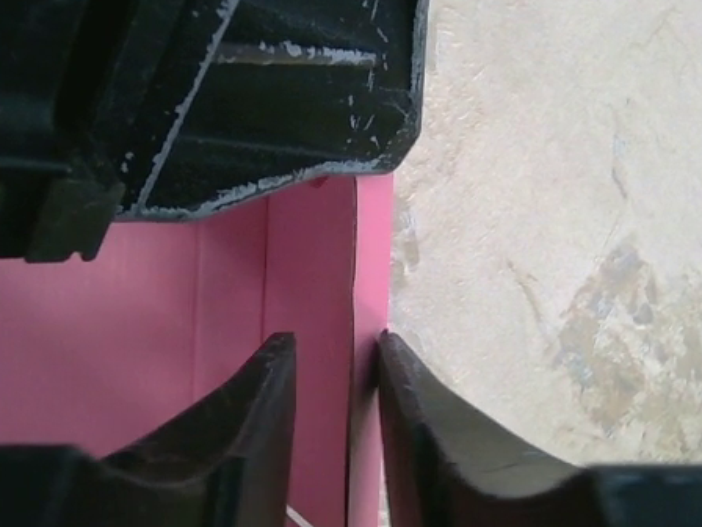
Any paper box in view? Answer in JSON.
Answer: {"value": true}
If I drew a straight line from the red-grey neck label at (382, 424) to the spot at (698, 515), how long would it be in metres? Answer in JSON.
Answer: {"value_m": null}
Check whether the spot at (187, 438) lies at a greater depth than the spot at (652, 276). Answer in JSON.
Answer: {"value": false}
